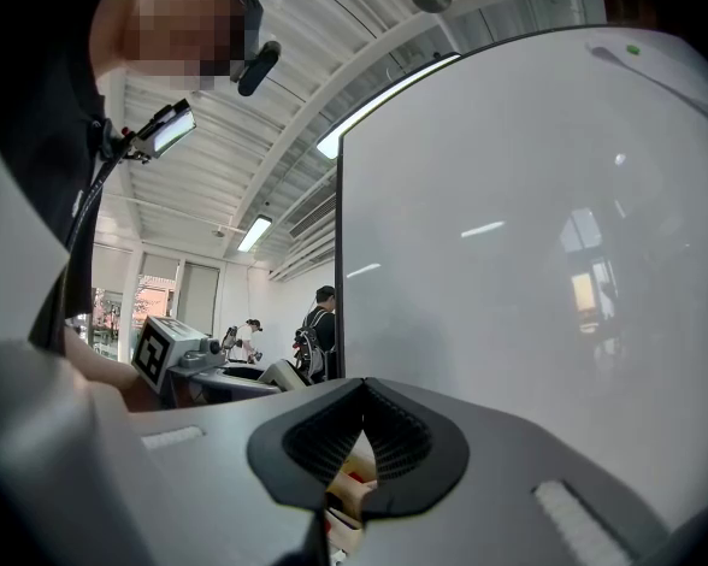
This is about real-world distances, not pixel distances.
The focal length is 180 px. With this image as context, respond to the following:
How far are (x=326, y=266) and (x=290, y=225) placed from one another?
0.904m

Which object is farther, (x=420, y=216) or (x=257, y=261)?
(x=257, y=261)

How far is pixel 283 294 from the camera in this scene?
13.390 ft

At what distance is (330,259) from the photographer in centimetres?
305.7

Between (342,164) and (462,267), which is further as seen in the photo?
(342,164)

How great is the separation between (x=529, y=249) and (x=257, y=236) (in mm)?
2828

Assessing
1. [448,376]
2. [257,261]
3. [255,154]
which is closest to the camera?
[448,376]

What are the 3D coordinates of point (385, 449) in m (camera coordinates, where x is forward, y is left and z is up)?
(0.073, -0.016, -0.087)

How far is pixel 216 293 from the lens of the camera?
10.934 feet

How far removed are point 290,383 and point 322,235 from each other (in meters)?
2.543

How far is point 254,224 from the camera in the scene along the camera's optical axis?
2143mm

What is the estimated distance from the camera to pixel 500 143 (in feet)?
0.532

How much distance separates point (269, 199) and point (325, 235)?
2.927ft

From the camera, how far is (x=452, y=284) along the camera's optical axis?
0.635ft

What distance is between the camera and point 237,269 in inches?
144.12

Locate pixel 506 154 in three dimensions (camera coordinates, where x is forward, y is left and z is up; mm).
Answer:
(157, -186, 164)

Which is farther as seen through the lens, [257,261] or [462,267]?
[257,261]

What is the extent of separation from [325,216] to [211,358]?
2.164 m

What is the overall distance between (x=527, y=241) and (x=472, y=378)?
15.8 cm

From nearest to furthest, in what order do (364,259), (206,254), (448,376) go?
1. (448,376)
2. (364,259)
3. (206,254)

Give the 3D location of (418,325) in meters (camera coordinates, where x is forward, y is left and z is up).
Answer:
(0.214, -0.080, -0.053)

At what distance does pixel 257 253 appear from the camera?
3505mm

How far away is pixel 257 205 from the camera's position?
7.242 feet
